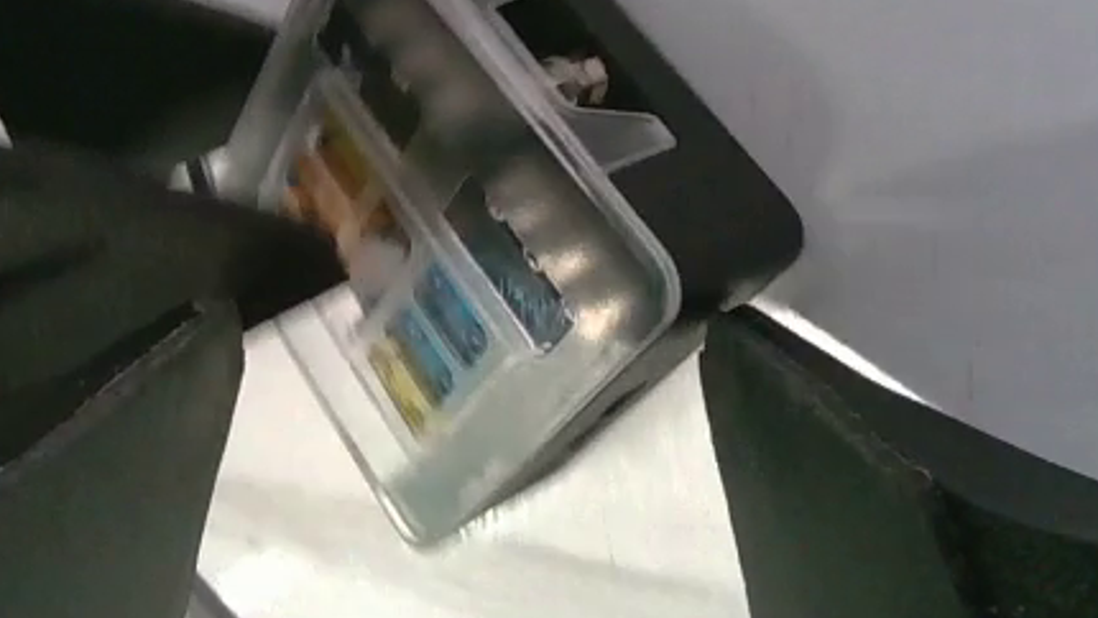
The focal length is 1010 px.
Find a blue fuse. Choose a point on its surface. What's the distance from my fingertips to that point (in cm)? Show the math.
Where the fingertips would meet: pixel (451, 325), depth ≈ 14.9 cm
Blue fuse: pixel (450, 312), depth ≈ 16.0 cm
Ahead = object depth - fingertip depth = 16.0 - 14.9 = 1.1 cm
Right of the fingertips ≈ -0.1 cm
Down from the fingertips ≈ -0.1 cm
Total distance = √(ahead² + right² + down²) = √(1.1² + (-0.1)² + (-0.1)²) = 1.1 cm
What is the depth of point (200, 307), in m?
0.136
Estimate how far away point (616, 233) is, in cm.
13.4
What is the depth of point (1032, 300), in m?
0.131
